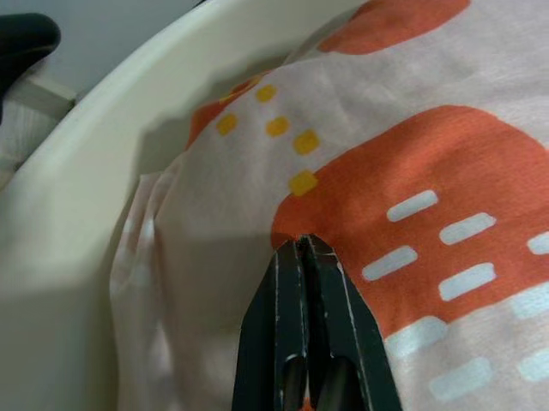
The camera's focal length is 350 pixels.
What's the camera's distance to point (327,103)?
Answer:
13 centimetres.
Pick the farther one: point (417,249) or point (410,19).
Answer:
Point (410,19).
How far would I have to move to get from point (417,249) to point (327,103) in a straight line?
Answer:
6 centimetres.
What's the length of the vector from point (456,302) to point (315,237)?
Answer:
4 centimetres.
Work out how far point (201,378) is from the camera's viewpoint.
Answer:
11 centimetres.
what depth is point (315,237) at
Answer:
9 centimetres.
